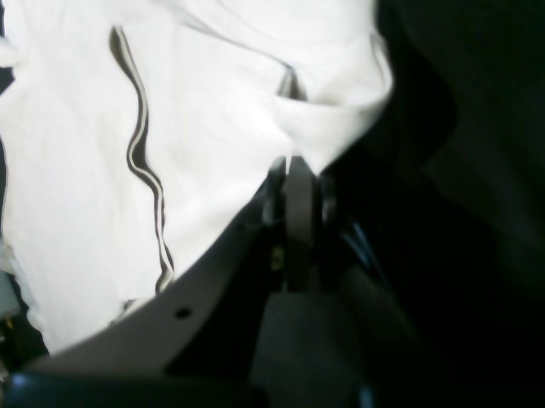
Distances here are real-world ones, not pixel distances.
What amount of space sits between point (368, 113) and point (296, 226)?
1.77 inches

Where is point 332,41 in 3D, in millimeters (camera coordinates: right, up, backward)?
(22, 58, -110)

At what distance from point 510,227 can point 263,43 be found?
0.383 feet

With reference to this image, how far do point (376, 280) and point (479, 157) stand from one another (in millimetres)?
60

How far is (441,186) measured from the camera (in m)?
0.103

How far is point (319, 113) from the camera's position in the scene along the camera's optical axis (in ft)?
0.345

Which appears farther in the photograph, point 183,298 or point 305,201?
point 305,201

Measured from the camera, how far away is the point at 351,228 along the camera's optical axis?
8.2 centimetres

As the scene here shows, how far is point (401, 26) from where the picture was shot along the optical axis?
0.335 feet

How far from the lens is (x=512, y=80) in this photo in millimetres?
83

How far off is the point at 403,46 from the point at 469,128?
36 mm

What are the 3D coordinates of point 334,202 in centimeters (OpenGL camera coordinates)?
(1.9, 0.0, -9.2)

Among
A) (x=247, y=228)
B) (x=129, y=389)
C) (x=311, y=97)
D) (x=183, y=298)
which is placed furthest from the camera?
(x=311, y=97)

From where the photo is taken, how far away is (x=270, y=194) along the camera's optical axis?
0.097 m

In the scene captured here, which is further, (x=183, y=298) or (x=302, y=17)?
(x=302, y=17)

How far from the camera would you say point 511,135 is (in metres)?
0.086

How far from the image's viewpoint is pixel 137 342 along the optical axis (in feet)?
0.175

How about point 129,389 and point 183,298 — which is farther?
point 183,298

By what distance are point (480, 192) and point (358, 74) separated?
0.057 m

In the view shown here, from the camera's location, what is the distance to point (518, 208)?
88mm

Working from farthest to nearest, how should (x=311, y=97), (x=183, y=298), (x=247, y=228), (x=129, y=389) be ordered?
(x=311, y=97)
(x=247, y=228)
(x=183, y=298)
(x=129, y=389)

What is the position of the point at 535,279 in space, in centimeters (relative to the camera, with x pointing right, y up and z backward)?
(8.2, -2.4, -8.8)

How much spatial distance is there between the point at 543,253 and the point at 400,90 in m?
0.069
